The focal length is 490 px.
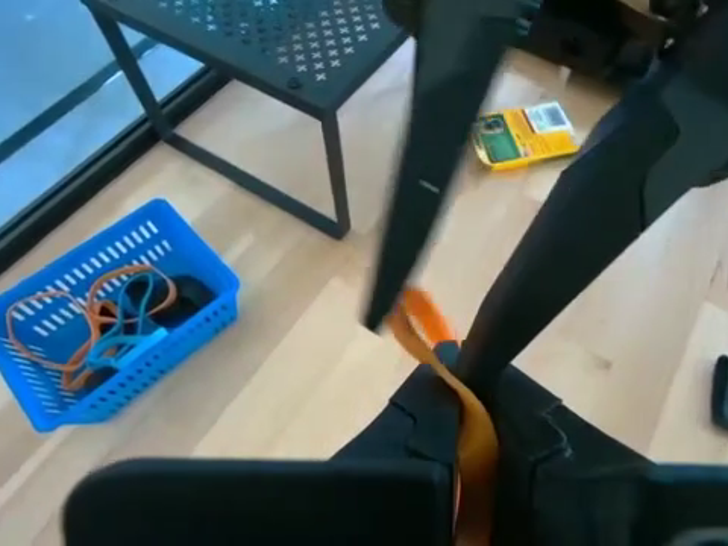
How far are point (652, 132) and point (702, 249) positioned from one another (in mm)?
438

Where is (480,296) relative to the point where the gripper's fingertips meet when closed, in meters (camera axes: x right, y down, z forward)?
(0.078, 0.000, 0.302)

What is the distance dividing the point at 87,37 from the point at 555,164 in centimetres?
210.2

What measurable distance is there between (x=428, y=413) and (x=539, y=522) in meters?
0.021

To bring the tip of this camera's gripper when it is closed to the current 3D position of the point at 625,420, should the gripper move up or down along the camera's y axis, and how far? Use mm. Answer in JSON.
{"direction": "down", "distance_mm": 92}

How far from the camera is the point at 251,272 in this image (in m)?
0.436

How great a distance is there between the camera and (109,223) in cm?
47.1

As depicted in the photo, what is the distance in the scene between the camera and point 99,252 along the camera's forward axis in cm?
39.9

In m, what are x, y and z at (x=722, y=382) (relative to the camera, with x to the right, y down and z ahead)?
(0.275, 0.084, 0.348)

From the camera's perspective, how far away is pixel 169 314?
15.68 inches

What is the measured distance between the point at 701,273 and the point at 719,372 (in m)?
0.095

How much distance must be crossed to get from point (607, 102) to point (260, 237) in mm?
396

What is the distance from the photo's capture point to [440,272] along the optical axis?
0.424m

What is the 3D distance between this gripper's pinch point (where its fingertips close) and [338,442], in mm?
276

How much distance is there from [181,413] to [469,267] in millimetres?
258

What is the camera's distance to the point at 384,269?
0.080 metres

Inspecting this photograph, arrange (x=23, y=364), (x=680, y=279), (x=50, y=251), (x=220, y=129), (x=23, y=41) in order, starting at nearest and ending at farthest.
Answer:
(x=23, y=364), (x=680, y=279), (x=50, y=251), (x=220, y=129), (x=23, y=41)

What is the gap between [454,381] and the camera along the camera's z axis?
8.2cm

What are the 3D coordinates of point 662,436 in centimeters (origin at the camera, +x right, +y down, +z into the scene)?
(22.3, 12.2, 34.4)

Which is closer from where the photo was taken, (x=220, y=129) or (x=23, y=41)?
(x=220, y=129)

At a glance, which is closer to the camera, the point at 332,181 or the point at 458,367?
the point at 458,367

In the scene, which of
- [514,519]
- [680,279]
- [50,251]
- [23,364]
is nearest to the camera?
[514,519]

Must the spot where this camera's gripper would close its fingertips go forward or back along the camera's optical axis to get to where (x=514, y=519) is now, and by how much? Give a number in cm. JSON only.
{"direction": "back", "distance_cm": 4.4}

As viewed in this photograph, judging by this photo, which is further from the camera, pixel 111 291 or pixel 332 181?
pixel 111 291

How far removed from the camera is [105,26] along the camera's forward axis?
0.409 meters

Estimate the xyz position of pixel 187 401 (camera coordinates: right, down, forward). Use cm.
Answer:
(-13.3, 9.7, 38.3)

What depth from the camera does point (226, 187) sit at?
0.484 meters
